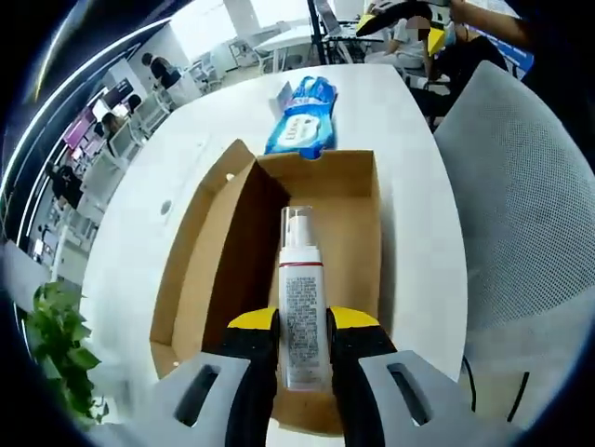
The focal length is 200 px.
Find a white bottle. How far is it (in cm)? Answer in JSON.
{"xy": [302, 307], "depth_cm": 10.2}
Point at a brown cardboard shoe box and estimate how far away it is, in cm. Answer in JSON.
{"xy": [209, 270], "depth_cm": 19.6}
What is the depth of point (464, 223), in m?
0.238
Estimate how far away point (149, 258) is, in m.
0.333
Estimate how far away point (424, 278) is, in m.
0.211
